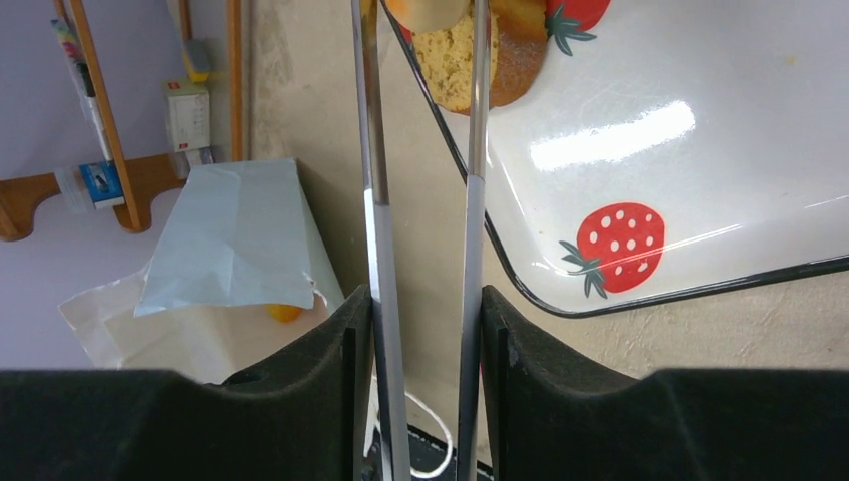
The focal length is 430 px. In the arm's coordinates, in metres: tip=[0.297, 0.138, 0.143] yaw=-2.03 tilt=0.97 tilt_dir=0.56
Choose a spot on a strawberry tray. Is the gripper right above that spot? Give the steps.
Strawberry tray: pixel (667, 165)
Going straight down, the gripper lands at: (622, 208)
Gap right in the image: about 0.018 m
Gap up in the image: about 0.025 m
Image right, in the arm's axes = (cos(yaw), sin(yaw)) = (cos(-2.03), sin(-2.03)) = (-0.443, -0.896)
Image up, in the arm's axes = (-sin(yaw), cos(yaw)) = (0.896, -0.443)
Move = gap right * image right + gap up * image up = 0.018 * (-0.443, -0.896) + 0.025 * (0.896, -0.443) = (0.014, -0.027) m
Goal = tip + move = (0.297, 0.138) + (0.014, -0.027) = (0.311, 0.111) m
Length of the move = sqrt(0.014^2 + (-0.027)^2) = 0.030 m
Lined up (within 0.02 m)? 0.030 >= 0.02, so no
